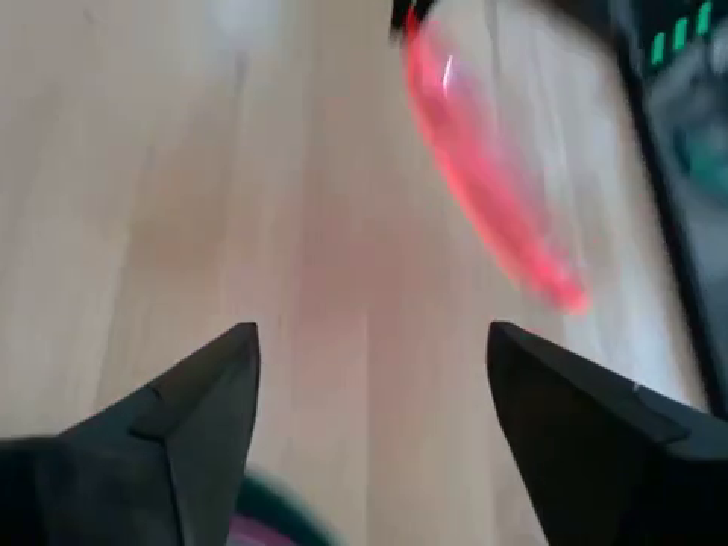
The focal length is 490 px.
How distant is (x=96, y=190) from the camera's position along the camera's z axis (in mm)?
229

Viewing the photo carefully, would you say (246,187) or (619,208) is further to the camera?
(619,208)

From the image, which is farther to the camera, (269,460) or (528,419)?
(269,460)

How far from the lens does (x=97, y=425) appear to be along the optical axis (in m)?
0.061

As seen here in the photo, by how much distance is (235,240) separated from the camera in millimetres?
263

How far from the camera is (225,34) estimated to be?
0.310m

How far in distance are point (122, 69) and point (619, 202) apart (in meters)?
0.481

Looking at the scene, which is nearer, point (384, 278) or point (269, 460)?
point (269, 460)

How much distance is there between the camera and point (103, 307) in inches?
8.40

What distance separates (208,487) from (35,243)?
18.8cm

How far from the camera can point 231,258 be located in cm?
25.8

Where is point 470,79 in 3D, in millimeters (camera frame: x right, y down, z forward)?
(96, -175, 453)

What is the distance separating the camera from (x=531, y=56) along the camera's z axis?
53.3cm

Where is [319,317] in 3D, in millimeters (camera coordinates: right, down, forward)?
(-26, 25, 276)

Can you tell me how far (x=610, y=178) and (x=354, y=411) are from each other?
0.414 meters

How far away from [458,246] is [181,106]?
8.23 inches

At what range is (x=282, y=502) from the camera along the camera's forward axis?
19.3 centimetres

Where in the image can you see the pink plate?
(493,173)
